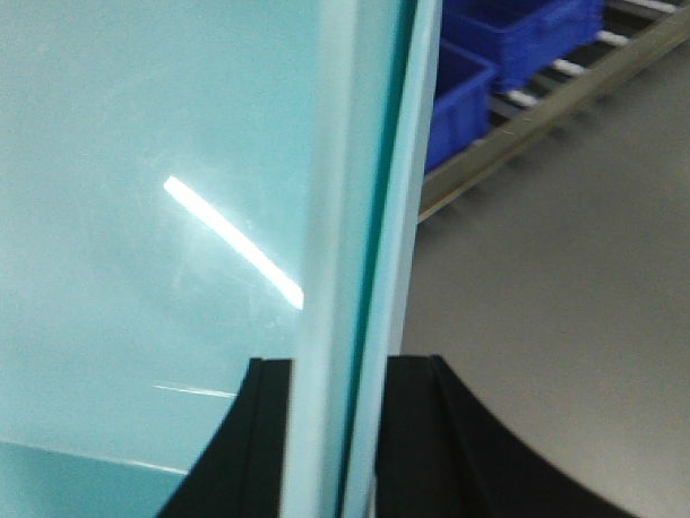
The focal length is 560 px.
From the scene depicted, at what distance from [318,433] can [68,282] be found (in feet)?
0.550

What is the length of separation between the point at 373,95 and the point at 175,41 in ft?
0.447

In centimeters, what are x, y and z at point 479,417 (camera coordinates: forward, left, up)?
(8.7, -2.1, -2.4)

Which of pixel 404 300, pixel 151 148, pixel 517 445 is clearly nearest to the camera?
pixel 517 445

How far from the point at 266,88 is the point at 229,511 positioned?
0.166 metres

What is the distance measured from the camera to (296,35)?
203 mm

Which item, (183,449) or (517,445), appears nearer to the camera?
(517,445)

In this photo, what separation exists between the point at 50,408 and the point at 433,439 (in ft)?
0.607

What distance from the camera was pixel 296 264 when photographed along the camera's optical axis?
0.206 metres

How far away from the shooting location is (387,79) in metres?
0.099

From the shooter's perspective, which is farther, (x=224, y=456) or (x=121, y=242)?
(x=121, y=242)

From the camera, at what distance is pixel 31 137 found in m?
0.206

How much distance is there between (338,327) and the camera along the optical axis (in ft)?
0.289

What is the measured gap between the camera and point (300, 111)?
20.6 cm

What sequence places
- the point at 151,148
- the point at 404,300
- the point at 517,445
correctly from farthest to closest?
the point at 151,148 → the point at 404,300 → the point at 517,445

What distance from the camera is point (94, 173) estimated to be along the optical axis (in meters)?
0.209

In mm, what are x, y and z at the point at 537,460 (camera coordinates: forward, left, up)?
(77, -26, -27)

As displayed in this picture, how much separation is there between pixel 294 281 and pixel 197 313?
0.040 meters

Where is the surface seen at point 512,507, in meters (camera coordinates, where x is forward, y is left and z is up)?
(0.067, -0.020, -0.029)

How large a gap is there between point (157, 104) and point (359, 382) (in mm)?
154

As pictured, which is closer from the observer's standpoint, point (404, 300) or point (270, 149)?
point (404, 300)

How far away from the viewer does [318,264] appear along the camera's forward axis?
0.087 meters

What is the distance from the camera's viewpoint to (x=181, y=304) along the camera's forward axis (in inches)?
8.37
